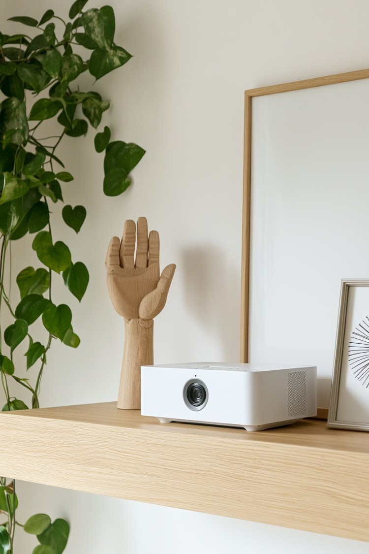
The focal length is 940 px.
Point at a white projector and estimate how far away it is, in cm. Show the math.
Location: (229, 393)
Opposite edges: (141, 391), (315, 397)
Size in the image = √((315 - 141)² + (397 - 391)²) = 174 px
Physical size ≈ 23.9 cm
Distance from the camera = focal length · physical size / size in the image = 940 · 23.9 / 174 = 129.1 cm
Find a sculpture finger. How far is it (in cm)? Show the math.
Location: (157, 295)
Opposite edges: (143, 318), (174, 264)
Size in the image = √((174 - 143)² + (318 - 264)²) = 62 px
Physical size ≈ 9.8 cm
Distance from the camera = focal length · physical size / size in the image = 940 · 9.8 / 62 = 148.6 cm
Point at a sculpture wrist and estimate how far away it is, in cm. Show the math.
Location: (135, 361)
Opposite edges: (127, 408), (141, 319)
Size in the image = √((141 - 127)² + (408 - 319)²) = 90 px
Physical size ≈ 14.4 cm
Distance from the camera = focal length · physical size / size in the image = 940 · 14.4 / 90 = 150.4 cm
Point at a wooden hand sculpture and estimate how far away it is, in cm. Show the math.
Location: (137, 302)
Opposite edges: (133, 408), (140, 217)
Size in the image = √((140 - 133)² + (408 - 217)²) = 191 px
Physical size ≈ 30.5 cm
Distance from the camera = focal length · physical size / size in the image = 940 · 30.5 / 191 = 150.1 cm
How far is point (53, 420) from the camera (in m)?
1.364
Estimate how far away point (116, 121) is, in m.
1.716
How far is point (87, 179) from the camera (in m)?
1.762
